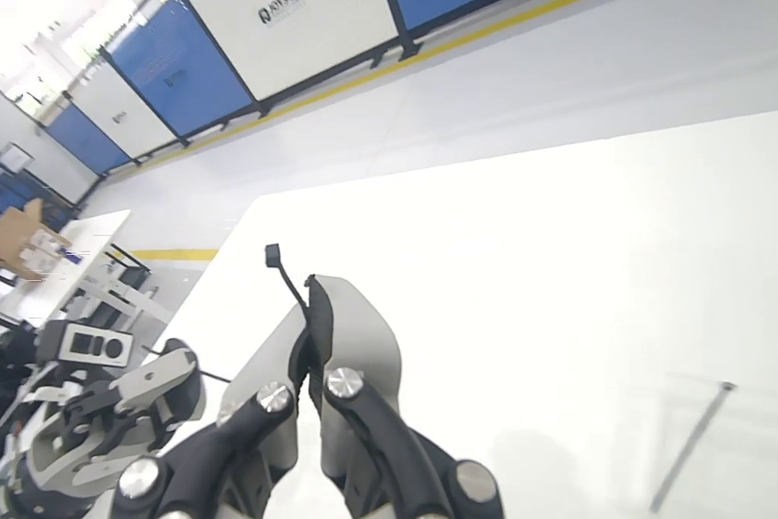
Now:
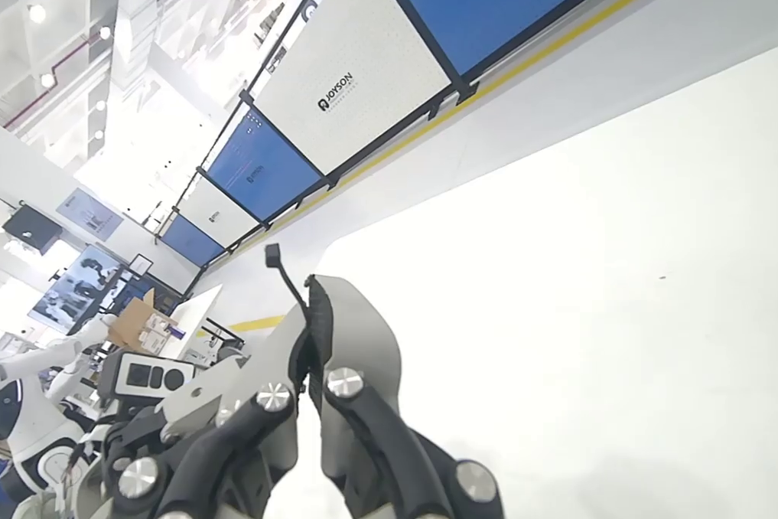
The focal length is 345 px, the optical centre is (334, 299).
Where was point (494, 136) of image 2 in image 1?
[429, 108]
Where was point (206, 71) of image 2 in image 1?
out of view
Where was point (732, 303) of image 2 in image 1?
[523, 328]
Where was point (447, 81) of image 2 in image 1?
[394, 32]
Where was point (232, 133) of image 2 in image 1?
[152, 16]
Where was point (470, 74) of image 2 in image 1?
[417, 31]
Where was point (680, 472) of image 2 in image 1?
[467, 430]
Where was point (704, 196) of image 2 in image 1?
[533, 247]
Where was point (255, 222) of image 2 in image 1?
[172, 135]
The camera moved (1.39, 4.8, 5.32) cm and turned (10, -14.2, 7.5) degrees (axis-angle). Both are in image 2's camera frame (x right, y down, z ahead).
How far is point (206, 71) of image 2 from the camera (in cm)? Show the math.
Same point in image 1: out of view, so can't triangulate
Depth by eye ≈ 466.4 cm
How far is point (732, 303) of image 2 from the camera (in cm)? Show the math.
Same point in image 1: (523, 328)
Lens distortion: small
Corrected for the turn = (523, 328) rotated by (-10, 14.2, -7.5) degrees = (670, 365)
Parallax in x = 670 - 732 = -62 px
Pixels from centre = 670 - 334 = 336 px
Depth = (focal length · move right - pixels from centre · move ahead) / parallax = (345 · 1.39 - 336 · 5.32) / (-62) = (479.55 - 1787.52) / (-62) = -1307.97 / (-62) = 21.1 cm
